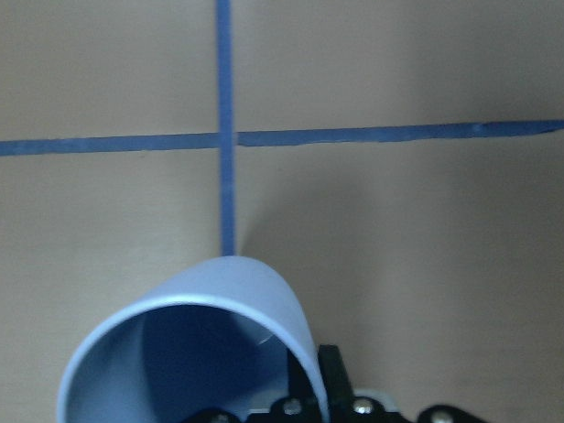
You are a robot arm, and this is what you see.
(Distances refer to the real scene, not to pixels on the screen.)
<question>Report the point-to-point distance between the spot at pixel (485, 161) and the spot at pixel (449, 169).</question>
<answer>2.4cm</answer>
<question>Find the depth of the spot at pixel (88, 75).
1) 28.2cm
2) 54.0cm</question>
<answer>1</answer>
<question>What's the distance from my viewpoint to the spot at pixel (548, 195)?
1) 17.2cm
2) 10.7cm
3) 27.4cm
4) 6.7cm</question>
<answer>3</answer>
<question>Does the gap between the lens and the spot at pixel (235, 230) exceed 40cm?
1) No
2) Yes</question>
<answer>1</answer>
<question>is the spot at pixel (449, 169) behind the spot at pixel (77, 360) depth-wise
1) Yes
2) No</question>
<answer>1</answer>
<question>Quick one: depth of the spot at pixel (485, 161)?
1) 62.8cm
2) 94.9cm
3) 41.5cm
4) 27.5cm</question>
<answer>4</answer>
